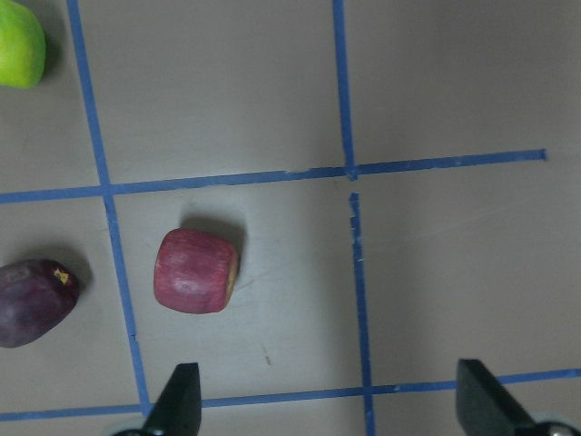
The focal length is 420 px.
(1) Hey, is the green apple @ column 23, row 45 within 50 cm of your fingertips right now?
Solution: yes
